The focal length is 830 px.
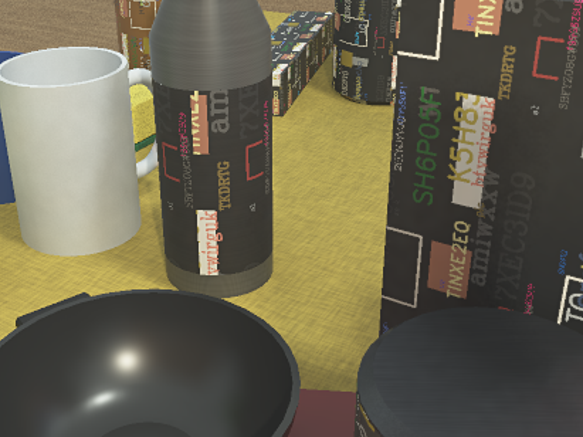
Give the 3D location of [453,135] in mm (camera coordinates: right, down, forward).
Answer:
(46, -24, 246)

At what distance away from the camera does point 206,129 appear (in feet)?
1.340

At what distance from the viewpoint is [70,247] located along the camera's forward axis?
0.491m

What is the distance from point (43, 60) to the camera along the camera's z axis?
506 millimetres

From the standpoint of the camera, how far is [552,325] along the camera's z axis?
245mm

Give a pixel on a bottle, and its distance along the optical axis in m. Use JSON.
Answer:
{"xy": [213, 112], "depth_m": 0.404}

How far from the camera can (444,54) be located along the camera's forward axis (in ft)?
0.778

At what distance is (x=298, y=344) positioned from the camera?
0.420m

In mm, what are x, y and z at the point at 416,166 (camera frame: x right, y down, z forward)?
(37, -16, 256)

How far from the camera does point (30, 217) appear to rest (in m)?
0.489

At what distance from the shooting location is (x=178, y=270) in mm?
456
